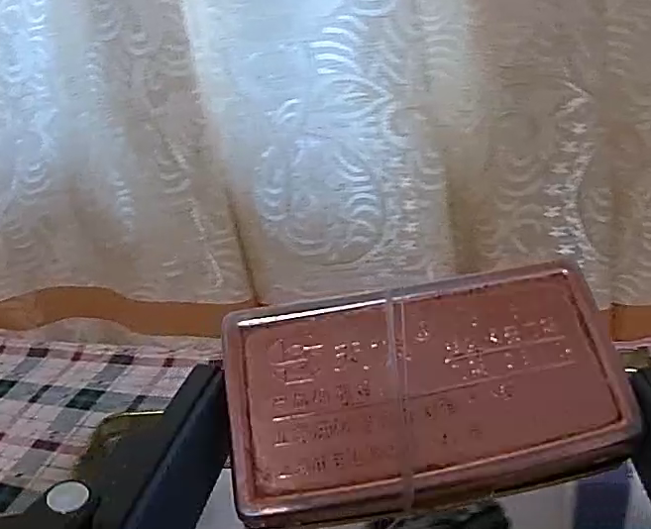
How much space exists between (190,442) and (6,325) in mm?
492

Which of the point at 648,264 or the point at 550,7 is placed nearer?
the point at 550,7

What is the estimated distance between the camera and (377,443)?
0.329 feet

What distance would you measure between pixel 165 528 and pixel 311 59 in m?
0.31

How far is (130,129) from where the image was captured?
395 millimetres

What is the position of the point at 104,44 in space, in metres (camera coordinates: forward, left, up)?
(0.373, 0.153, 0.143)

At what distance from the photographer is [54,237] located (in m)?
0.49

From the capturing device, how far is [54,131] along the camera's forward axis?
0.46 m

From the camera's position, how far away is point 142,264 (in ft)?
1.48

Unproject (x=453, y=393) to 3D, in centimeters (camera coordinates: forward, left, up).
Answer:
(10.4, -2.2, -2.3)

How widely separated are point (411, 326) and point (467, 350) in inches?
0.45

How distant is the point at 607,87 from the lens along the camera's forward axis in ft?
1.06

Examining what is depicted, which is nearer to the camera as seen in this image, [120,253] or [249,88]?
[249,88]

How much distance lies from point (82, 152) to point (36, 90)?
77 mm

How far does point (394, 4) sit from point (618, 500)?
0.28 metres

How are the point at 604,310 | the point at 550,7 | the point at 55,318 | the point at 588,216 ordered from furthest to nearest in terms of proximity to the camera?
the point at 55,318 → the point at 604,310 → the point at 588,216 → the point at 550,7

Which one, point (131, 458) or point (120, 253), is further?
point (120, 253)

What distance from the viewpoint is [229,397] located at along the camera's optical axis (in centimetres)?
10.8

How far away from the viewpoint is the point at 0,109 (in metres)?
0.44

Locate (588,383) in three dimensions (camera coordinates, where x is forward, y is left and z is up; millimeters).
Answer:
(100, -46, -22)

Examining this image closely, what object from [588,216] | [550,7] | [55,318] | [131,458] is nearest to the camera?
[131,458]

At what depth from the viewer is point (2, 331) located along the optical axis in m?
0.51

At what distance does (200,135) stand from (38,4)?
0.20 m
